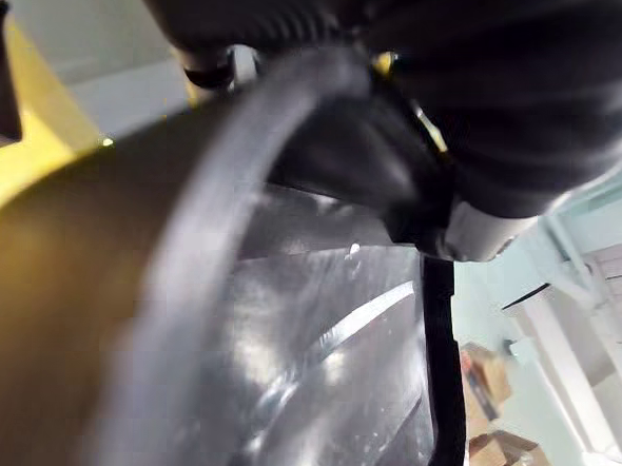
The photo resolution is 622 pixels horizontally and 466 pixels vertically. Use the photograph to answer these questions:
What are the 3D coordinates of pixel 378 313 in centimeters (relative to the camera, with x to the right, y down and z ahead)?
(3.2, 3.8, 15.3)

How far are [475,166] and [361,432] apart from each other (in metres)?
0.14

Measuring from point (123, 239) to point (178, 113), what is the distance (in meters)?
0.04

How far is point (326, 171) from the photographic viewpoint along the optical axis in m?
0.09

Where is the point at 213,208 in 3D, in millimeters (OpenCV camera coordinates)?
(-13, -3, 44)

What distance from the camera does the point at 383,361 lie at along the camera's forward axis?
0.16 metres

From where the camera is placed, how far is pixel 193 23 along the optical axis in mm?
79

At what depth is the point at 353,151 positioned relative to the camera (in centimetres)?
8.5

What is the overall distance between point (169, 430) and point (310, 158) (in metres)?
0.07

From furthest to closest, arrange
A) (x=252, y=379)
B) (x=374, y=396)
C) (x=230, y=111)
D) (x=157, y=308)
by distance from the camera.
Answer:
(x=374, y=396)
(x=252, y=379)
(x=230, y=111)
(x=157, y=308)

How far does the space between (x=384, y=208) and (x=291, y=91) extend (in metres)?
0.05

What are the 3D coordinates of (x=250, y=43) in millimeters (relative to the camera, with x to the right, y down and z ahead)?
(-15, -45, 82)

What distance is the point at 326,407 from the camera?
140 mm

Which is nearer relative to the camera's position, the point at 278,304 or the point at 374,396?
the point at 278,304

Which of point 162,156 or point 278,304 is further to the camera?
point 278,304

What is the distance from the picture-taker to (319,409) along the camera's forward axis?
0.14 m

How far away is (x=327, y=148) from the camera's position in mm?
84

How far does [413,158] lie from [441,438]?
0.17 metres

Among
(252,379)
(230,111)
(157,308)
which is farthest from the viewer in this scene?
(252,379)

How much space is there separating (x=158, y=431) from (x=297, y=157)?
7.0cm

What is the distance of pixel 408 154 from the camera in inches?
3.20

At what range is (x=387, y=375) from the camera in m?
0.16

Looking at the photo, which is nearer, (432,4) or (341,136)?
(432,4)
